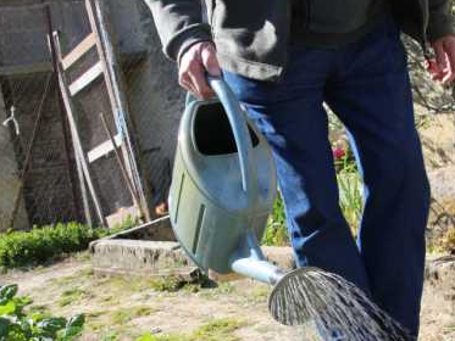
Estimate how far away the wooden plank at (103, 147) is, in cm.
858.6
